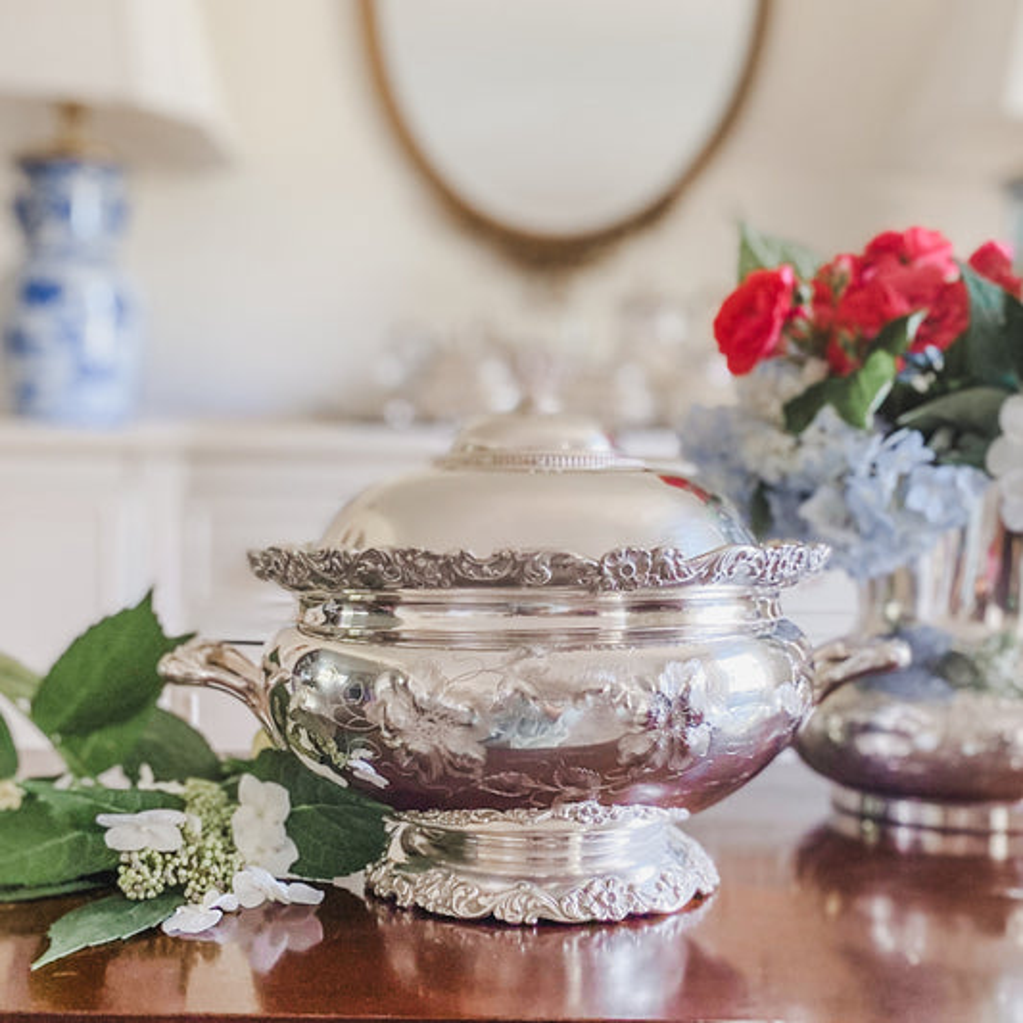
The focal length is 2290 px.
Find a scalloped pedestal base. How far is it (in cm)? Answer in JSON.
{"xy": [544, 864], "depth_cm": 101.5}
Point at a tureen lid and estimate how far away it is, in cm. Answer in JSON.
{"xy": [532, 521], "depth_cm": 98.3}
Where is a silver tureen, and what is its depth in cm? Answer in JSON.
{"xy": [536, 672], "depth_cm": 95.5}
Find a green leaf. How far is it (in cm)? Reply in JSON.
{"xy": [104, 674], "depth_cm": 106.4}
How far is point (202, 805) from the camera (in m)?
1.05
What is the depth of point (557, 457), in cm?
103.5
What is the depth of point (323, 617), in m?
1.01
